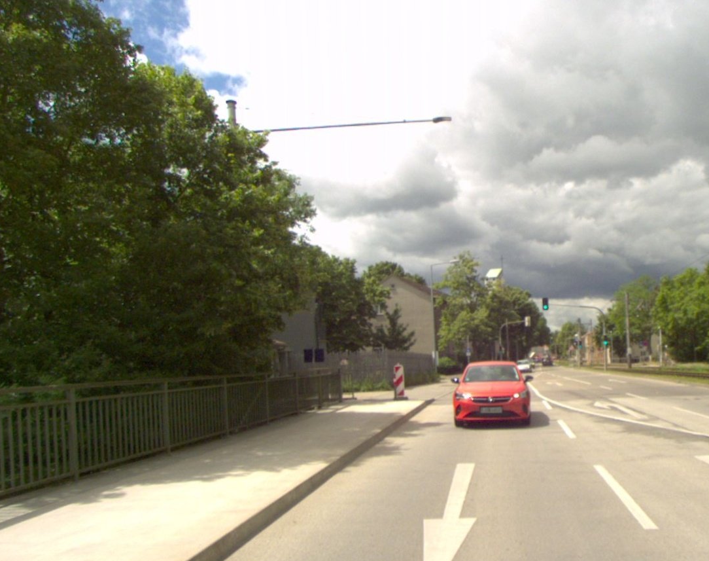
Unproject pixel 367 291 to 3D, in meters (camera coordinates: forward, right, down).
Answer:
(63.39, 1.96, 1.23)

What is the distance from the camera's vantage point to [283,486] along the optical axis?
738 cm

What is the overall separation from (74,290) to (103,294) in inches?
78.0

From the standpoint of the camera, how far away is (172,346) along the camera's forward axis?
11487 mm

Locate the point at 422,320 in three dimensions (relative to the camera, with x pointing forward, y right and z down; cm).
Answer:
(7120, 852, 474)

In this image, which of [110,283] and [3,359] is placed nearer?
[3,359]

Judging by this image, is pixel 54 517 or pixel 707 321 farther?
pixel 707 321

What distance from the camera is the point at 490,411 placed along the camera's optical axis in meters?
12.0

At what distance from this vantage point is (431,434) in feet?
41.2

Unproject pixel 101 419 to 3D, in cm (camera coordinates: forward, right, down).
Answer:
(859, -317, 186)

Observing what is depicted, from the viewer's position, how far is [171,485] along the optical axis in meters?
8.15

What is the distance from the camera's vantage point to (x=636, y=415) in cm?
1407

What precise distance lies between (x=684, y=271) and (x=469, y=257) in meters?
29.6

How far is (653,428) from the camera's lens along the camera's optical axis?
452 inches

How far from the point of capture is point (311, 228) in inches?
857

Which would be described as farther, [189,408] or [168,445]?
[189,408]

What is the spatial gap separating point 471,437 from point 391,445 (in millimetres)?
1762

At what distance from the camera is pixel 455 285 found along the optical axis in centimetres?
6725

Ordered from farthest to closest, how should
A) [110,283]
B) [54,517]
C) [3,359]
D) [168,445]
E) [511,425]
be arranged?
1. [511,425]
2. [110,283]
3. [168,445]
4. [3,359]
5. [54,517]

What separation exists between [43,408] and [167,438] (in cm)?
214

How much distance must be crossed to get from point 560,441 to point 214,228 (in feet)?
26.8

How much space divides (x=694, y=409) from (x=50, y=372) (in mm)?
14538

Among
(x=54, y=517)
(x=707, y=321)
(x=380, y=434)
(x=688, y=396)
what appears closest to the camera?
(x=54, y=517)
